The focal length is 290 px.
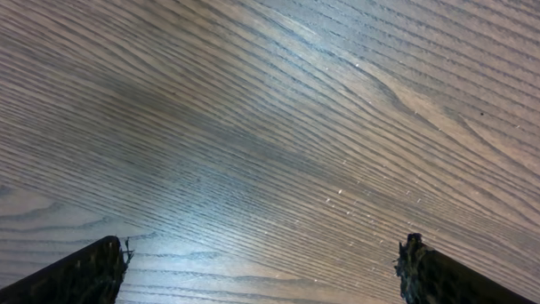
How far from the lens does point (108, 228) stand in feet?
0.636

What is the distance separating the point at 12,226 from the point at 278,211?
176 millimetres

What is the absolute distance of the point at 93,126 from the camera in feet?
0.563

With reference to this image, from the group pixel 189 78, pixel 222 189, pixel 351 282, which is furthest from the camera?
pixel 351 282

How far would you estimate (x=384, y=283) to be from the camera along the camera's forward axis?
245 millimetres

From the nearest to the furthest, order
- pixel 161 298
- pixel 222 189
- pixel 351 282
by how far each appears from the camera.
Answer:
pixel 222 189 < pixel 161 298 < pixel 351 282

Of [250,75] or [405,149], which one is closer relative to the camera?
[250,75]

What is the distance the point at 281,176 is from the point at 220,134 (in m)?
0.051

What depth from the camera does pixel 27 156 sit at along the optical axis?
172 millimetres

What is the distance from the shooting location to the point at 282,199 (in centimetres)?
20.5

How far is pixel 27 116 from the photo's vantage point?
0.164m

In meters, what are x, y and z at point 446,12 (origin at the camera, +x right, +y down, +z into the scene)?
(0.109, -0.087, 0.179)

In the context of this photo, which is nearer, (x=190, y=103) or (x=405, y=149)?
(x=190, y=103)

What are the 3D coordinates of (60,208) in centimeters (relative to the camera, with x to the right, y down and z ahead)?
(-13.6, 3.7, 18.5)

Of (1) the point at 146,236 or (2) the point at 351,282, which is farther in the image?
(2) the point at 351,282

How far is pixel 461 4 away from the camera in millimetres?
179

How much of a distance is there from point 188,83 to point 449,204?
21.5cm

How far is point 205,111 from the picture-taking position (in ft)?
0.584

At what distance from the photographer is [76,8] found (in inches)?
5.94

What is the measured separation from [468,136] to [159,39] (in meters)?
0.218

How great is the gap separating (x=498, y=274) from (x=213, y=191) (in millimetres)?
266

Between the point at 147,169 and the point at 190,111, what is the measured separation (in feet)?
0.157

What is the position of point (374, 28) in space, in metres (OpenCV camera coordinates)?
(0.064, -0.076, 0.176)
